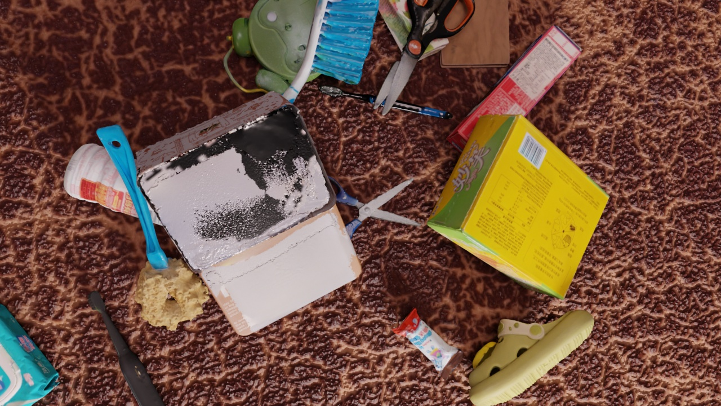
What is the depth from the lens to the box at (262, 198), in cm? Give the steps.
Edges: (205, 121), (299, 309)
Actual span across the view ≈ 23.9 cm
Span in pixels = √((299 − 205)² + (309 − 121)²) = 210 px
Focal length ≈ 520 px
Depth = focal length × actual span / span in pixels = 520 × 23.9 / 210 = 59.2 cm
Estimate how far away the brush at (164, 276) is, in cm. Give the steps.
Edges: (97, 129), (196, 315)
Actual span across the view ≈ 24.0 cm
Span in pixels = √((196 − 97)² + (315 − 129)²) = 211 px
Depth = focal length × actual span / span in pixels = 520 × 24.0 / 211 = 59.1 cm
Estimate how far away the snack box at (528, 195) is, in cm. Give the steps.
Edges: (454, 167), (591, 236)
Actual span across the view ≈ 19.4 cm
Span in pixels = √((591 − 454)² + (236 − 167)²) = 153 px
Depth = focal length × actual span / span in pixels = 520 × 19.4 / 153 = 65.9 cm
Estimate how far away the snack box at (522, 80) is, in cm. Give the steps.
Edges: (565, 33), (460, 150)
Actual span across the view ≈ 21.4 cm
Span in pixels = √((565 − 460)² + (150 − 33)²) = 157 px
Depth = focal length × actual span / span in pixels = 520 × 21.4 / 157 = 70.9 cm
